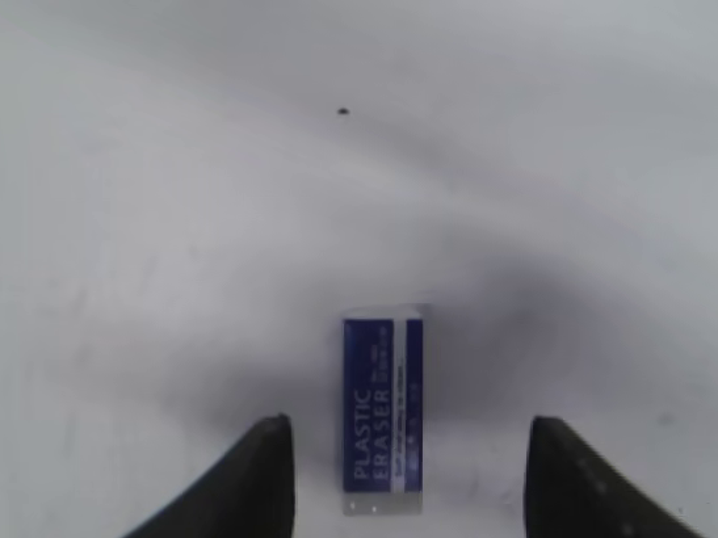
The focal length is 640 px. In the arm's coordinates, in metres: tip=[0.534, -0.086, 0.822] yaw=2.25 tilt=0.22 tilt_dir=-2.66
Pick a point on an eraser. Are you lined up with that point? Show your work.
Eraser: pixel (385, 407)
Spot straight below the gripper: (400, 416)
Offset right in the picture ≈ -0.004 m
Offset up in the picture ≈ 0.002 m
Picture right, in the arm's axes = (cos(yaw), sin(yaw)) = (cos(2.25), sin(2.25)) = (-0.628, 0.778)
Picture up, in the arm's axes = (-sin(yaw), cos(yaw)) = (-0.778, -0.628)
Move = offset right × picture right + offset up × picture up = -0.004 × (-0.628, 0.778) + 0.002 × (-0.778, -0.628) = (0.001, -0.004) m
New position = tip + move = (0.534, -0.086) + (0.001, -0.004) = (0.535, -0.090) m
Length of the move = √(0.001² + (-0.004)²) = 0.004 m
Lined up (within 0.02 m)? 0.004 < 0.02, so yes
